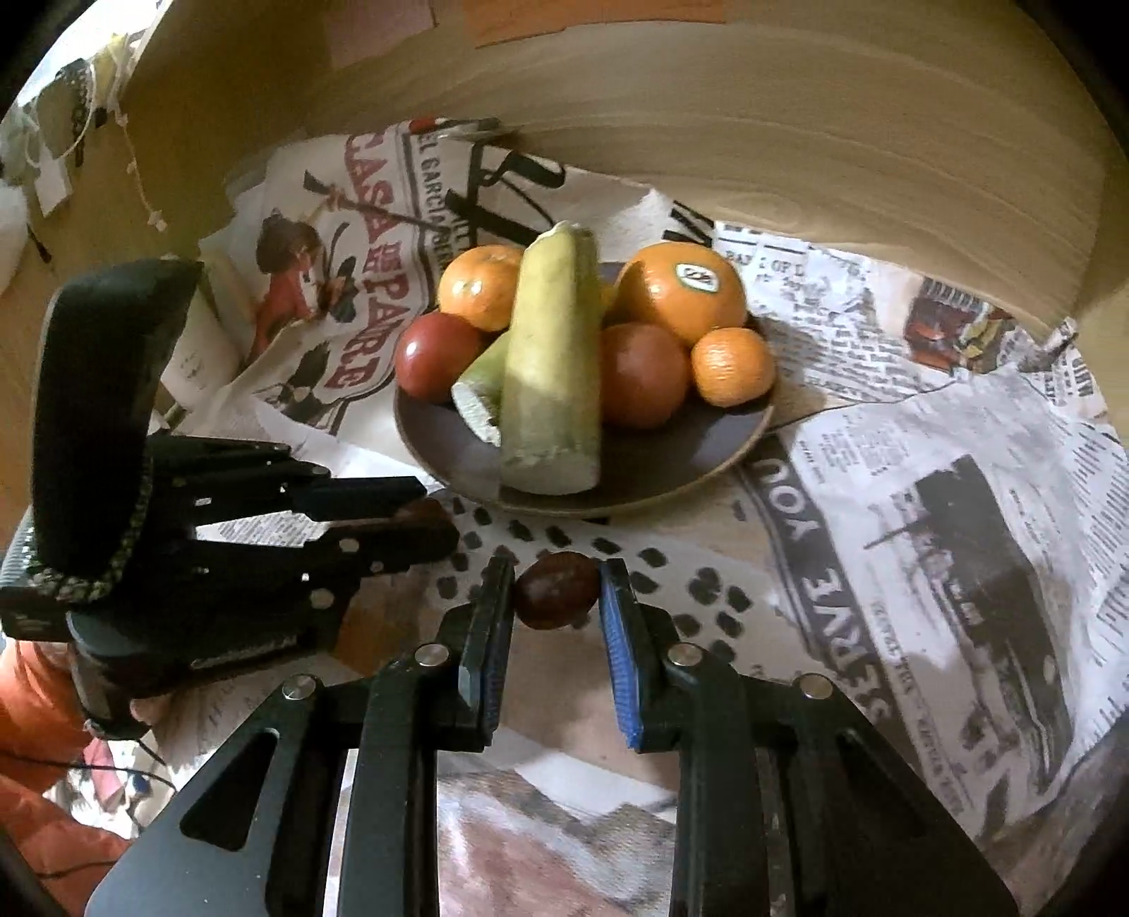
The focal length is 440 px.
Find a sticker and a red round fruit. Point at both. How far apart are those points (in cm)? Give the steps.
Sticker: at (699, 278), depth ≈ 17.5 cm
Red round fruit: at (437, 348), depth ≈ 19.1 cm
Offset in the image plane ≈ 12.3 cm
Depth offset = 19.1 - 17.5 = 1.6 cm
Distance = sqrt(offset in the image plane^2 + depth offset^2) = sqrt(12.3^2 + 1.6^2) = 12.4 cm
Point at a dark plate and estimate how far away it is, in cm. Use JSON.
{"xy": [644, 469], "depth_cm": 17.0}
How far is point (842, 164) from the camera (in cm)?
19.4
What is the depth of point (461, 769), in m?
0.114
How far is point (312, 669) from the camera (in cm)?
14.2
